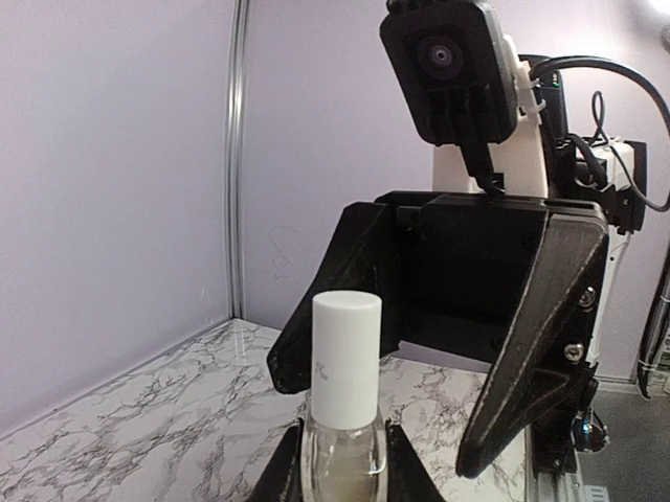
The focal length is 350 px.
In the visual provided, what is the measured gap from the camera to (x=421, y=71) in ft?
0.332

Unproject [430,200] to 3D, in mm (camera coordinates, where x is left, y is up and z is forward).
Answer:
(-38, 24, 147)

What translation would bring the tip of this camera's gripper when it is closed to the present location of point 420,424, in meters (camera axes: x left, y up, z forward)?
(-0.124, -0.212, 0.418)

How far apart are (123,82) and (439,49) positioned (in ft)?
2.216

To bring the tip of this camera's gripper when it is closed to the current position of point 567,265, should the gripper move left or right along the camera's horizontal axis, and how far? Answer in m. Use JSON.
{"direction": "right", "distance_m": 0.060}

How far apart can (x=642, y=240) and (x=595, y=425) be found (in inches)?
14.44

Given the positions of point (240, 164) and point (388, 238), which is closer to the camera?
point (388, 238)

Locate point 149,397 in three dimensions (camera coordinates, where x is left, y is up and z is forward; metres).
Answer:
(0.338, -0.247, 0.525)

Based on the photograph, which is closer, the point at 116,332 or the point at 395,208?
the point at 395,208

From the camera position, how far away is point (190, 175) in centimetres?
73.6

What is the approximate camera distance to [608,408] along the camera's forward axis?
1.621ft

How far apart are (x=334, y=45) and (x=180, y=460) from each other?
2.743 ft

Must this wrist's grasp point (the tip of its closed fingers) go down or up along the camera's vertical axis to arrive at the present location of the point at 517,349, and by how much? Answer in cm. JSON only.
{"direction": "up", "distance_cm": 3.2}

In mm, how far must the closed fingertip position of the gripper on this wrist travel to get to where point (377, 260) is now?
70

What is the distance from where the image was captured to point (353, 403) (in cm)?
7.7

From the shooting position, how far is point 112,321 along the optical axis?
0.585 metres

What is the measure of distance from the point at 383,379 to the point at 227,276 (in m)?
0.496

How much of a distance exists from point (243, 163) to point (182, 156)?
178 millimetres

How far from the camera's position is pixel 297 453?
2.92 inches

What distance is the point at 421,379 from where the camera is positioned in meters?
0.641

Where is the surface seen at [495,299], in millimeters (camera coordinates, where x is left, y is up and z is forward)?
(-61, -17, 130)

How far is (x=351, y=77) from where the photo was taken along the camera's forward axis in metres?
0.696

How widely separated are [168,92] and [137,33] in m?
0.148

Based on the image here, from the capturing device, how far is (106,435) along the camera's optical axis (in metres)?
0.414

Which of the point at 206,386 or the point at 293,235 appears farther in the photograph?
the point at 293,235

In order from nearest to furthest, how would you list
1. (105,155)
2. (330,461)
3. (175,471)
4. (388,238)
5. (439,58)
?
(330,461), (439,58), (388,238), (175,471), (105,155)

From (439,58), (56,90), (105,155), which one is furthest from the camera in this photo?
(105,155)
